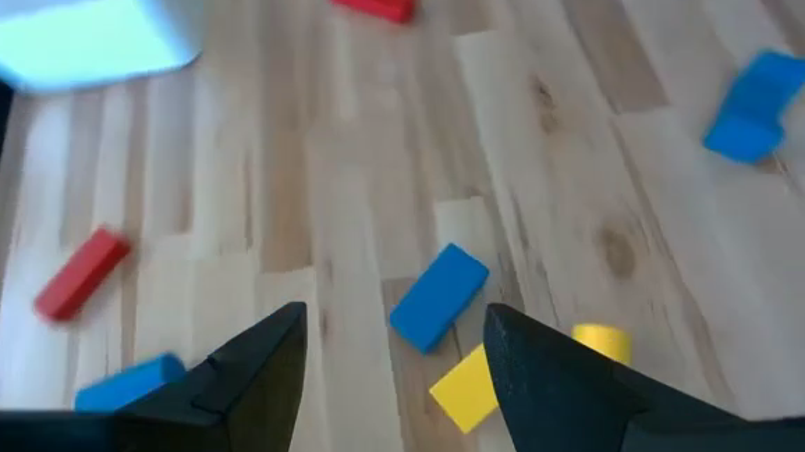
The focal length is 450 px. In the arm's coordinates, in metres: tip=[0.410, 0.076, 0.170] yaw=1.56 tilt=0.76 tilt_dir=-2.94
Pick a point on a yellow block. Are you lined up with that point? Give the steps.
Yellow block: at (463, 391)
Going straight down, the gripper lands at: (434, 384)
Error right in the image: about 0.014 m
Error up in the image: about -0.004 m
Image right, in the arm's axes = (cos(yaw), sin(yaw)) = (cos(1.56), sin(1.56)) = (0.011, 1.000)
Image up, in the arm's axes = (-sin(yaw), cos(yaw)) = (-1.000, 0.011)
Move = error right * image right + error up * image up = 0.014 * (0.011, 1.000) + (-0.004) * (-1.000, 0.011) = (0.004, 0.014) m
New position = tip + move = (0.410, 0.076) + (0.004, 0.014) = (0.414, 0.090) m
Distance to move = sqrt(0.004^2 + 0.014^2) = 0.015 m
Lined up (within 0.02 m)? 0.015 < 0.02, so yes
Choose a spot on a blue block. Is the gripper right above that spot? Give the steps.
Blue block: at (438, 298)
Going straight down, the gripper lands at: (434, 384)
Error right in the image: about 0.004 m
Error up in the image: about 0.047 m
Image right, in the arm's axes = (cos(yaw), sin(yaw)) = (cos(1.56), sin(1.56)) = (0.011, 1.000)
Image up, in the arm's axes = (-sin(yaw), cos(yaw)) = (-1.000, 0.011)
Move = error right * image right + error up * image up = 0.004 * (0.011, 1.000) + 0.047 * (-1.000, 0.011) = (-0.047, 0.005) m
New position = tip + move = (0.410, 0.076) + (-0.047, 0.005) = (0.363, 0.081) m
Distance to move = sqrt((-0.047)^2 + 0.005^2) = 0.047 m
Lined up (within 0.02 m)? 0.047 >= 0.02, so no
